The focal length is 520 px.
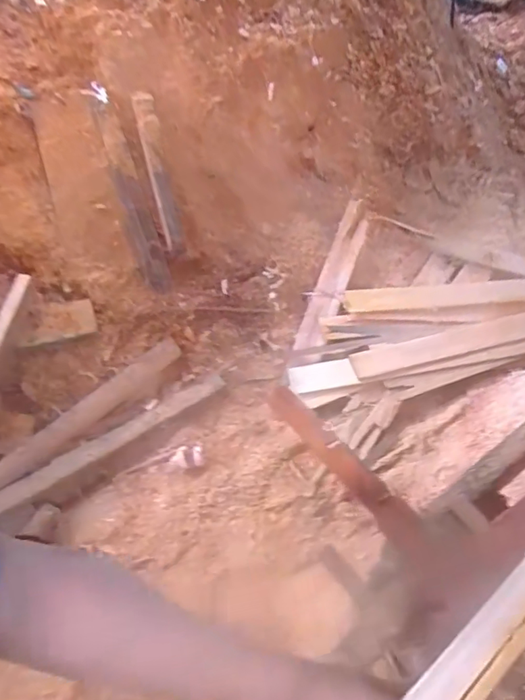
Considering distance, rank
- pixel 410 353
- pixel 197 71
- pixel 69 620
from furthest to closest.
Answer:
pixel 197 71 > pixel 410 353 > pixel 69 620

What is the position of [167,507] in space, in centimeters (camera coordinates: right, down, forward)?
(-26.2, 43.4, 144.5)

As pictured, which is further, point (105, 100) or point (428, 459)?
point (105, 100)

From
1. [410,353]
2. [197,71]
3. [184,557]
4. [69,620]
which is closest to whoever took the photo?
[69,620]

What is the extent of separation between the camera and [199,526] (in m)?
1.411

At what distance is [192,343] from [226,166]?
0.634 metres

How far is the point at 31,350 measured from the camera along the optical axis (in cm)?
163.6

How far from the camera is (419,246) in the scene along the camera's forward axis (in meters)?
1.917

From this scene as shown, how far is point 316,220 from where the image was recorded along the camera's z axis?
74.31 inches

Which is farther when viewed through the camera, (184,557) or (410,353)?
(410,353)

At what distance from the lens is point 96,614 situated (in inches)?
15.97

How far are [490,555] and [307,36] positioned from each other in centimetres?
183.5

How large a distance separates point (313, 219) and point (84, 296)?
2.727 ft

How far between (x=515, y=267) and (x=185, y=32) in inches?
55.39

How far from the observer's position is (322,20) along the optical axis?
1.929m

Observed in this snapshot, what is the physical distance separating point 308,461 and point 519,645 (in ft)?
3.311

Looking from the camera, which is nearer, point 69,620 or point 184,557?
point 69,620

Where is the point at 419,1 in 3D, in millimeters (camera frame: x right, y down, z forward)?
(599, -1325, 1996)

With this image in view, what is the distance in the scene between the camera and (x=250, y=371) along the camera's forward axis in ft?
5.526

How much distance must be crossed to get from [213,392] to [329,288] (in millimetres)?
539

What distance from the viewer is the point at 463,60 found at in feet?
6.748

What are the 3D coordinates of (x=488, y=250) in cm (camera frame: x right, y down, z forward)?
(84.2, -37.0, 192.9)

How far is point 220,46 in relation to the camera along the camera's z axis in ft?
5.839
